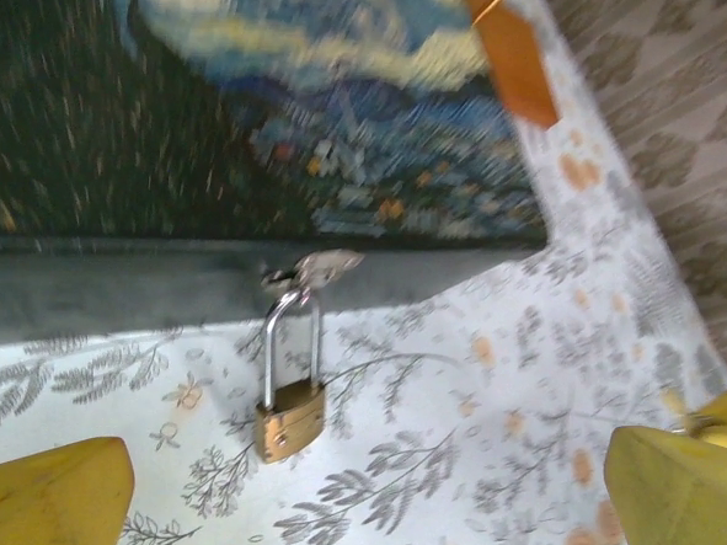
[INFO] Distance (the tiny brass padlock at (x=289, y=418), the metal hasp at (x=311, y=271)) (centimeters): 6
[INFO] measured distance the surface at (x=349, y=338) to the surface at (x=634, y=281) (centimeters): 34
[INFO] greater camera distance (the tiny brass padlock at (x=289, y=418), the metal hasp at (x=311, y=271)): tiny brass padlock
[INFO] 3D dist the surface at (x=314, y=400) to the surface at (x=16, y=233) (centimeters): 12
[INFO] distance from the surface at (x=246, y=199) to the surface at (x=491, y=334) (centimeters): 21
[INFO] range to the surface at (x=314, y=400) (centimeters): 19
